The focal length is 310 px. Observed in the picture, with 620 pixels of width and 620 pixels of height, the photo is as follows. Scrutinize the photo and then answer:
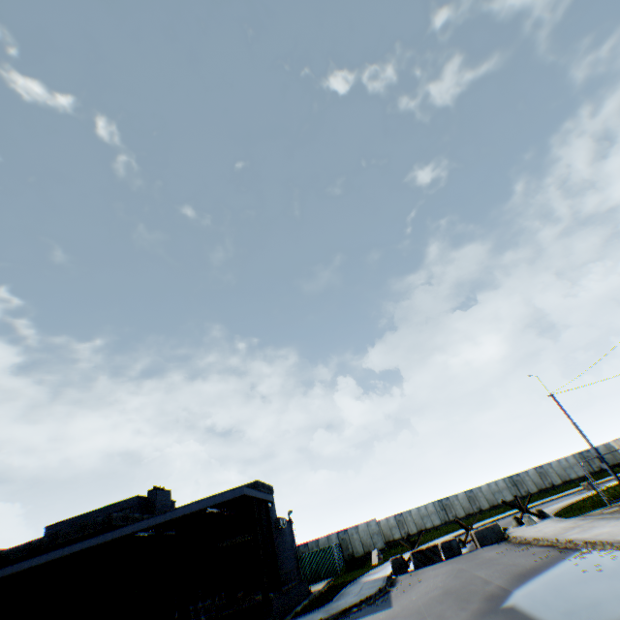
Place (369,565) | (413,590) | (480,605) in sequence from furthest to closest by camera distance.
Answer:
(369,565)
(413,590)
(480,605)

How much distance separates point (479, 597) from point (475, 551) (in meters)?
10.6

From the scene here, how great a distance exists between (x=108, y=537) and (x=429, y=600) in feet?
53.9

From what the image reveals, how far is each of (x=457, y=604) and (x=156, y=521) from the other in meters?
15.0

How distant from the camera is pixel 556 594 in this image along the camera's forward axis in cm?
775

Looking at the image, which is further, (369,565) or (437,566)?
(369,565)

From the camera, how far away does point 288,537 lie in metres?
24.7

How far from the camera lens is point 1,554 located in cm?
1864

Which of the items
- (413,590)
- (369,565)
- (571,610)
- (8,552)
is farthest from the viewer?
(369,565)

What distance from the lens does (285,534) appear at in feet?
79.6

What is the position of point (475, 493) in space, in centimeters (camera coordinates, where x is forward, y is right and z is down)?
(4591, 2446, 2719)

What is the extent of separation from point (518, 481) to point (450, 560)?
1483 inches

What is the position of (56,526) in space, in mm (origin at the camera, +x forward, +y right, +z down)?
(22219, -18157, 15518)

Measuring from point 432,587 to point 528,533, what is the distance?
7457mm

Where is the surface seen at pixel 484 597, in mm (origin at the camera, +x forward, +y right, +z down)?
(9375, 5288, 8687)

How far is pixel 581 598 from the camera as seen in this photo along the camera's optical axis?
7.05m

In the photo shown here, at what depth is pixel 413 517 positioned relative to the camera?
150 ft

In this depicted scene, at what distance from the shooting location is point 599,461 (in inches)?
1001

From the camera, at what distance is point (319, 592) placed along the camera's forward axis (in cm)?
2297

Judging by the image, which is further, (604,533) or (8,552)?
(8,552)

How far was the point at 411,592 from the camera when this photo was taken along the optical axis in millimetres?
13234

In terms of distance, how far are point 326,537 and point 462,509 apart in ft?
73.0
